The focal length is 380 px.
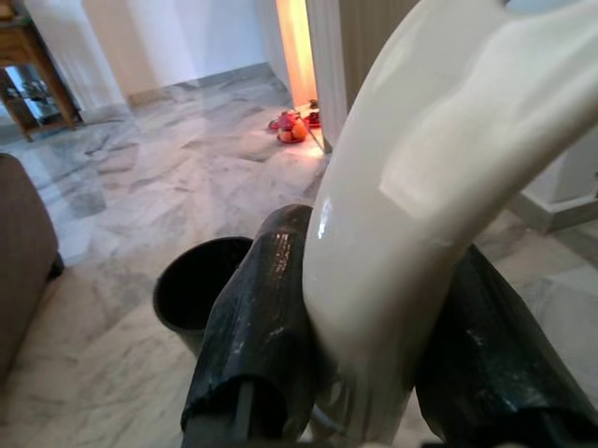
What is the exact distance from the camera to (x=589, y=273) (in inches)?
39.73

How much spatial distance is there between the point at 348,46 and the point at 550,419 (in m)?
1.197

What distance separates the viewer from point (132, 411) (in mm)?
929

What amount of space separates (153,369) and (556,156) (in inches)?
43.84

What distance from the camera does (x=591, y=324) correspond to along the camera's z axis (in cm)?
89.9

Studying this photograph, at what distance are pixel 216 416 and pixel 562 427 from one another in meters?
0.064

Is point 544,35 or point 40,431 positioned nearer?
point 544,35

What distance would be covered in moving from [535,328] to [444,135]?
0.044 meters

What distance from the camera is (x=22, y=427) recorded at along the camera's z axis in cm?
93.4

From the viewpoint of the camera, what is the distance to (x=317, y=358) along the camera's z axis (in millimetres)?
64

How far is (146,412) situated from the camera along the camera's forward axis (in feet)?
3.025

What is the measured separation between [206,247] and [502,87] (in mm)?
934

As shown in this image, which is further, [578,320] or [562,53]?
[578,320]

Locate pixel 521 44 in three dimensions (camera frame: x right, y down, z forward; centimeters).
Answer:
(3.6, -2.8, 6.0)

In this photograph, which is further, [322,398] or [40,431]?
[40,431]

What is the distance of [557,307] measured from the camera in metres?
0.944

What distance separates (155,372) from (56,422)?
247mm

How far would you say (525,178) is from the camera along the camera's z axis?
0.064 m

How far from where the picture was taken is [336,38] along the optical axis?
45.77 inches

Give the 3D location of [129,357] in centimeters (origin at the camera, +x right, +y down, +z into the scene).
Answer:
(-47.0, 38.4, 104.7)

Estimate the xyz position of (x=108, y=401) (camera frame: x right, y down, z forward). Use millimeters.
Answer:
(-481, 465, 955)
